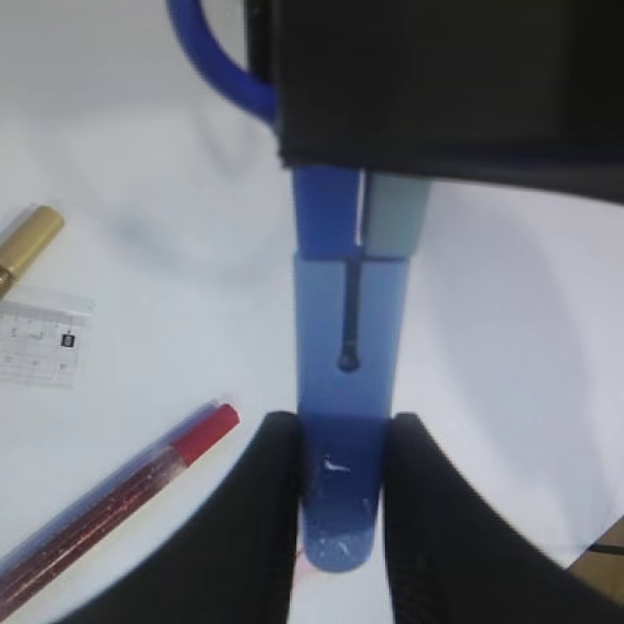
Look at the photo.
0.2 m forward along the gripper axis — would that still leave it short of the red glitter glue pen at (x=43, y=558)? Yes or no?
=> No
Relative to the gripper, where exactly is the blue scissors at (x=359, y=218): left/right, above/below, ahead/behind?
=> Right: 0.002 m, up: 0.050 m and back: 0.016 m
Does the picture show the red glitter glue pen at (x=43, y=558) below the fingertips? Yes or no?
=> Yes
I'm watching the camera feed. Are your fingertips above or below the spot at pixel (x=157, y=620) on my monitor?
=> Above
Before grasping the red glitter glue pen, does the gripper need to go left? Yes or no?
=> Yes
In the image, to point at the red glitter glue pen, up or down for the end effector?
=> Down
